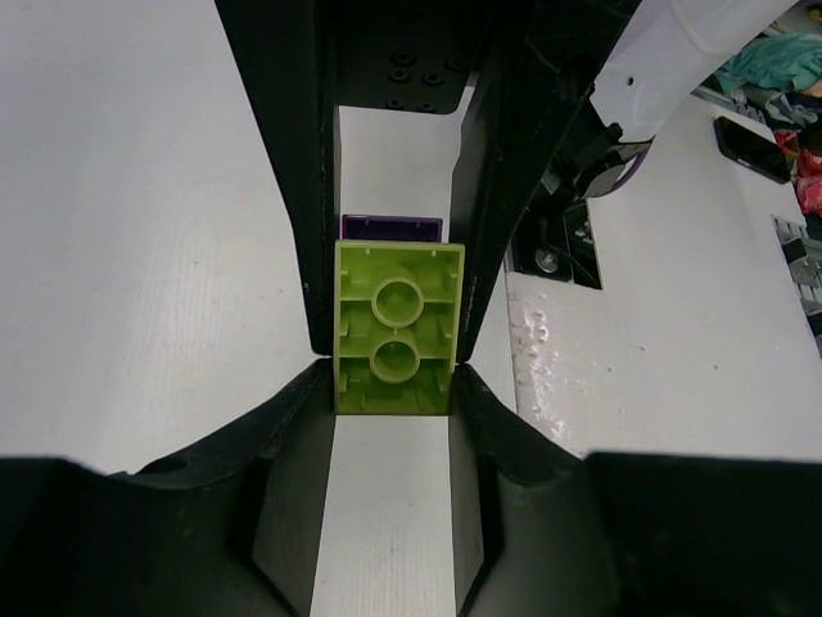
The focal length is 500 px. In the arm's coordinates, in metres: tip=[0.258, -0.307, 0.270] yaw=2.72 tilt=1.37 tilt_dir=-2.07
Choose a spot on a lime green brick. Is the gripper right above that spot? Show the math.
Lime green brick: pixel (398, 289)
Where the gripper would land: (387, 373)
Error right in the picture ≈ -0.009 m, ignoring height (the point only appears right of the landing spot because of the viewpoint)
Error up in the picture ≈ 0.009 m
Picture right, in the arm's axes = (cos(yaw), sin(yaw)) = (cos(2.72), sin(2.72)) = (-0.912, 0.409)
Picture up, in the arm's axes = (-sin(yaw), cos(yaw)) = (-0.409, -0.912)
Move = error right * picture right + error up * picture up = -0.009 * (-0.912, 0.409) + 0.009 * (-0.409, -0.912) = (0.005, -0.012) m
Goal = tip + move = (0.258, -0.307) + (0.005, -0.012) = (0.263, -0.319) m
Length of the move = sqrt(0.005^2 + (-0.012)^2) = 0.013 m
Lined up (within 0.02 m)? 0.013 < 0.02, so yes
